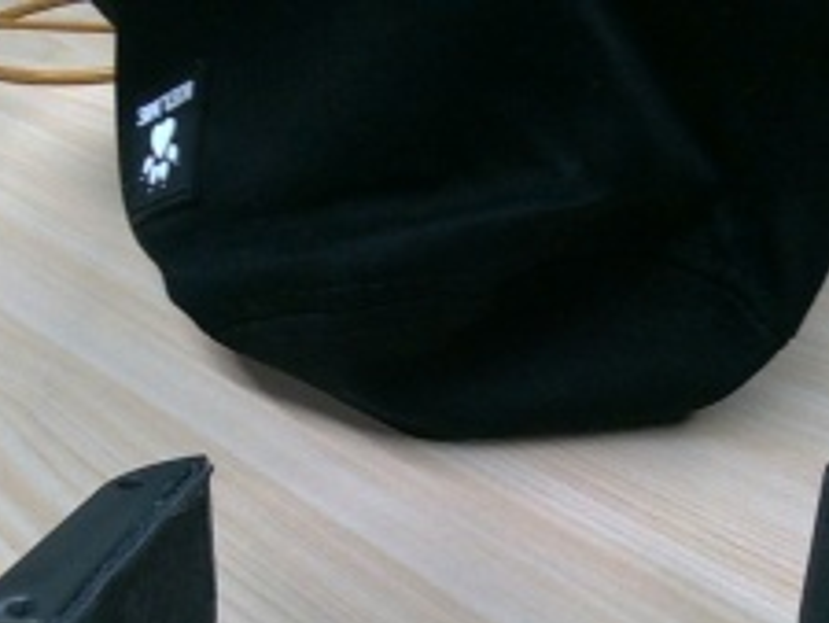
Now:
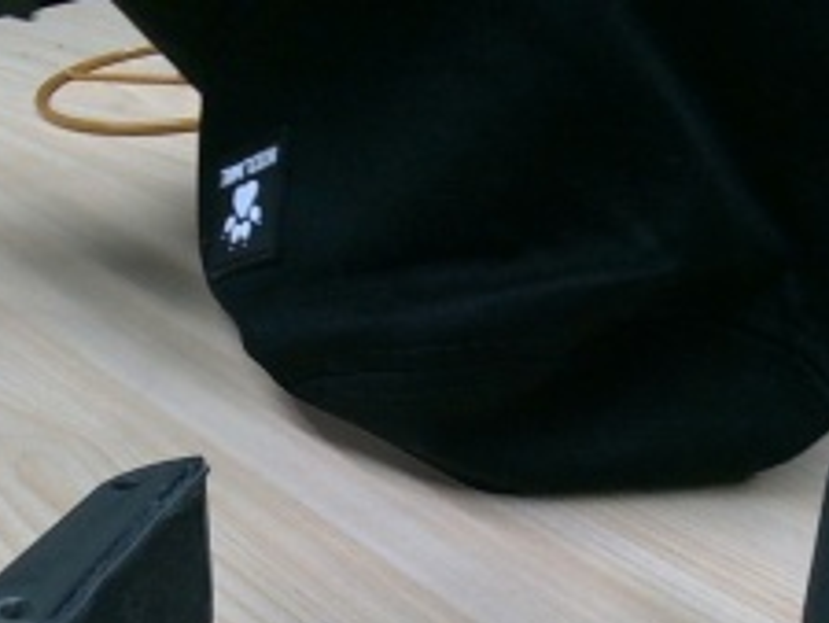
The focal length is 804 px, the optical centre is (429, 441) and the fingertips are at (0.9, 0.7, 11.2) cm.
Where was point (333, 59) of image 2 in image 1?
out of view
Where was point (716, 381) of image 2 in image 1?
[647, 319]
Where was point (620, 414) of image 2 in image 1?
[553, 355]
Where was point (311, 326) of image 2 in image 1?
[233, 268]
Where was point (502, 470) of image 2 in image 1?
[434, 414]
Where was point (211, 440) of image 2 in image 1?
[140, 394]
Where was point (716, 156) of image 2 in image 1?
[639, 83]
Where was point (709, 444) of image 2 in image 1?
[644, 384]
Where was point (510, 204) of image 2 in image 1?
[430, 136]
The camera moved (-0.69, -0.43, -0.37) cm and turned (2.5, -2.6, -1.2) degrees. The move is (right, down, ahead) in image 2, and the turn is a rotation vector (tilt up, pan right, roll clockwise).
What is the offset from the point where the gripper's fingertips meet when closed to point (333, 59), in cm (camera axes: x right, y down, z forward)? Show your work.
In image 1: out of view, so can't triangulate
Depth ≈ 16.4 cm
Right of the camera = (x - centre x) × depth / focal length = (333 - 429) × 16.4 / 804 = -2.0 cm
Down from the camera = (y - centre y) × depth / focal length = (59 - 441) × 16.4 / 804 = -7.8 cm
From the fingertips = (right, down, depth) - fingertips = (-2.0, -7.8, 16.4) - (0.9, 0.7, 11.2) = (-2.9, -8.5, 5.2) cm
Would closing now pinch that exact spot? no
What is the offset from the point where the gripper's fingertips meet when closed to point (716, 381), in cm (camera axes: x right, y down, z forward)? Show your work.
In image 1: (647, 319)
Lens distortion: small
With the camera's turn undone = (647, 319) rotated by (-2.5, 2.6, 1.2) degrees = (688, 358)
Parallax in x = 688 - 716 = -28 px
Pixels from centre = 688 - 429 = 259 px
Depth = (focal length × move right - pixels from centre × move ahead) / parallax = (804 × (-0.69) - 259 × (-0.37)) / (-28) = (-554.76 - (-95.83)) / (-28) = -458.93 / (-28) = 16.4 cm
Right of the camera = (x - centre x) × depth / focal length = (716 - 429) × 16.4 / 804 = 5.9 cm
Down from the camera = (y - centre y) × depth / focal length = (381 - 441) × 16.4 / 804 = -1.2 cm
From the fingertips = (right, down, depth) - fingertips = (5.9, -1.2, 16.4) - (0.9, 0.7, 11.2) = (5.0, -1.9, 5.2) cm
Would closing now pinch that exact spot? no
